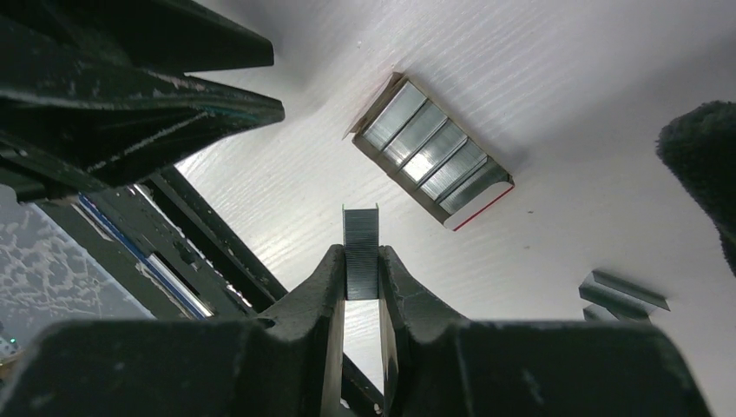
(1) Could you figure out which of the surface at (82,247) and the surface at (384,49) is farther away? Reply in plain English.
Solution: The surface at (82,247) sits farther back.
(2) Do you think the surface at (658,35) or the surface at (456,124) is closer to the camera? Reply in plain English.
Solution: That's the surface at (658,35).
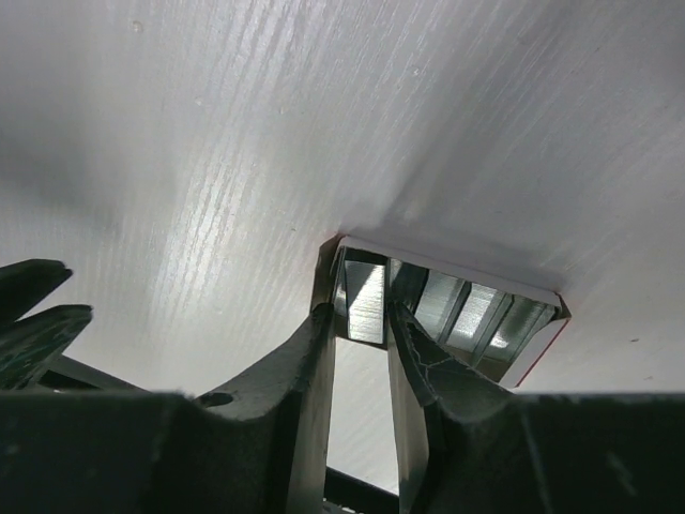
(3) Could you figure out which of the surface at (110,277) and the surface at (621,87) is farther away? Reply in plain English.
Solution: The surface at (110,277) sits farther back.
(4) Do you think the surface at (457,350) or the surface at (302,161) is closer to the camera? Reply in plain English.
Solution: That's the surface at (302,161).
